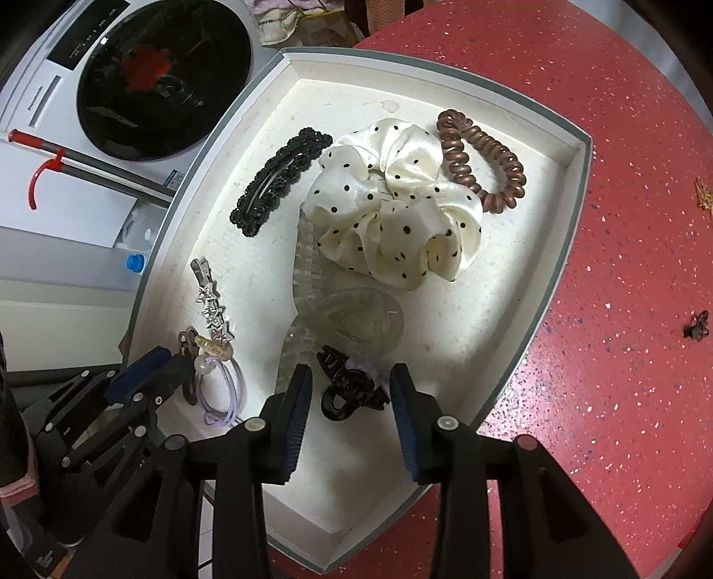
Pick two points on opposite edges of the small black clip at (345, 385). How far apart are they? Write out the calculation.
Physical size ≈ 2.6 cm
Opposite edges: (322, 412), (360, 369)
Size in pixels = √((360 − 322)² + (412 − 369)²) = 57 px
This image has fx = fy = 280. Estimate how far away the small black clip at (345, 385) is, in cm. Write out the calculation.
Depth = focal length × physical size / size in pixels = 280 × 2.6 / 57 = 12.8 cm
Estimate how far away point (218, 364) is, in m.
0.162
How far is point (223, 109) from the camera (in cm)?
60.3
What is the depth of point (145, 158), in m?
0.538
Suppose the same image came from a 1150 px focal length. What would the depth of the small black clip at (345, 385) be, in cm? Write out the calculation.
Depth = focal length × physical size / size in pixels = 1150 × 2.6 / 57 = 52.5 cm
